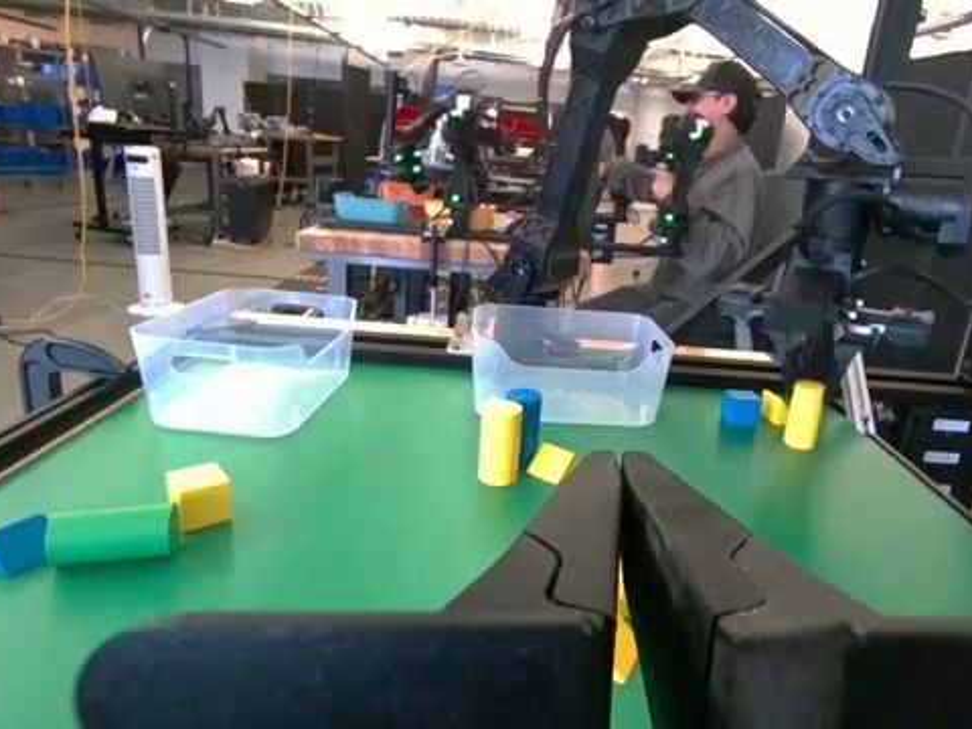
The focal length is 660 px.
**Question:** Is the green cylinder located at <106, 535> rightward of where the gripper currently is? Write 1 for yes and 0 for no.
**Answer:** 0

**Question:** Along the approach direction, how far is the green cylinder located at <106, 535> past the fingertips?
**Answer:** About 224 mm.

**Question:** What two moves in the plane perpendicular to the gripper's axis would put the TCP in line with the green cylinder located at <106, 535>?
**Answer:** Left by 276 mm / down by 163 mm.

